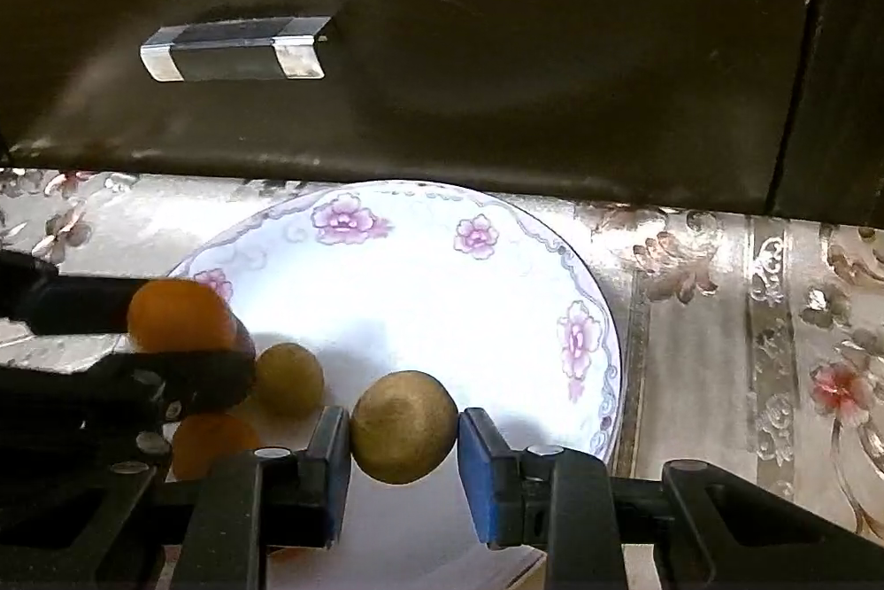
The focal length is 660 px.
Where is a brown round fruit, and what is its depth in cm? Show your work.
Pixel: (403, 427)
Opposite edges: (404, 371), (404, 485)
Size in pixels = 485 − 371 = 114 px
Actual size ≈ 2.4 cm
Distance from the camera = focal length × actual size / size in pixels = 660 × 2.4 / 114 = 13.9 cm
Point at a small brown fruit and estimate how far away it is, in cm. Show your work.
Pixel: (288, 379)
Opposite edges: (283, 419), (296, 344)
Size in pixels = √((296 − 283)² + (419 − 344)²) = 76 px
Actual size ≈ 2.7 cm
Distance from the camera = focal length × actual size / size in pixels = 660 × 2.7 / 76 = 23.4 cm
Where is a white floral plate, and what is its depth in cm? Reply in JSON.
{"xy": [444, 278], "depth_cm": 25.4}
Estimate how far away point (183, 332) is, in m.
0.18
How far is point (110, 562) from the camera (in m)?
0.06
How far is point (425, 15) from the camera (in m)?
0.24
